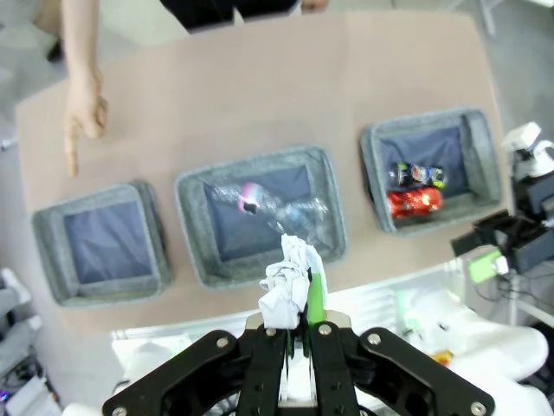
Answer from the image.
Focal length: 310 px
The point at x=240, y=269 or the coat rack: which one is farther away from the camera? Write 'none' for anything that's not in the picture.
none

camera to the crumpled white paper ball distance pls
Measure in meters. Write 'none' for anything that's not in the picture.
0.130

